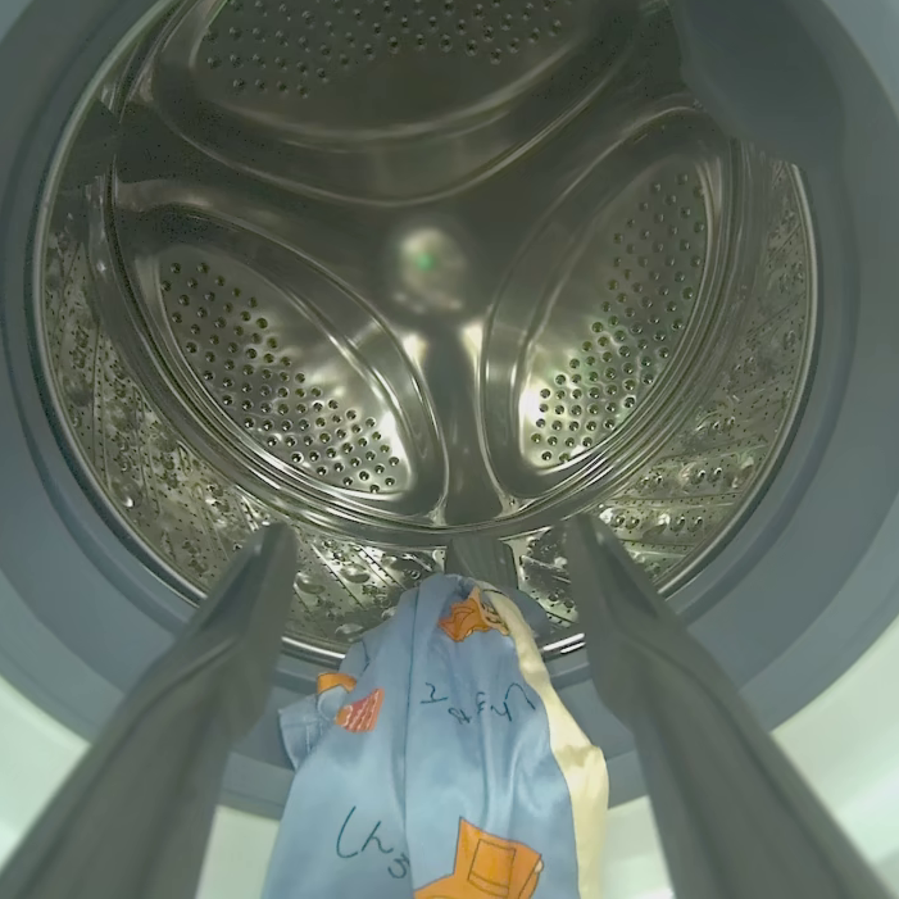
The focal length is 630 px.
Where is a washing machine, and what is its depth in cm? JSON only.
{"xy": [144, 262], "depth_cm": 49.7}
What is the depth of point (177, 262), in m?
0.502
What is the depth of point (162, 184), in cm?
47.1
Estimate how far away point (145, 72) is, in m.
0.432
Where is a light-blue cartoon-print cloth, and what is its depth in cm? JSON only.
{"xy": [445, 807], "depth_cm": 22.6}
